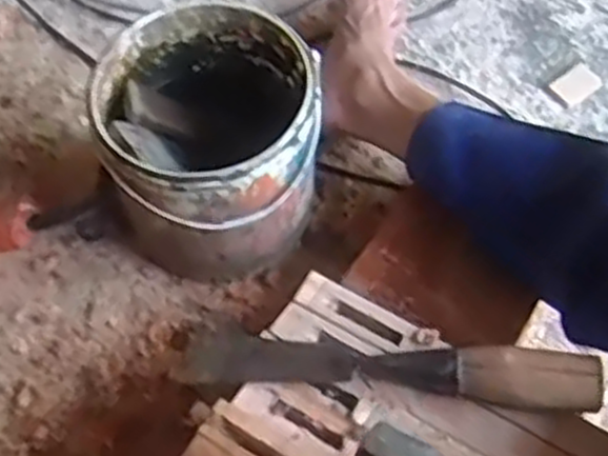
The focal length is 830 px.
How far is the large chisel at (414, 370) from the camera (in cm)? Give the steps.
Edge pixels: (184, 354), (604, 384)
True span ≈ 29.2 cm
Apparent span = √((604 − 184)² + (384 − 354)²) = 421 px
Distance from the camera = focal length × true span ÷ apparent span = 830 × 29.2 ÷ 421 = 57.6 cm
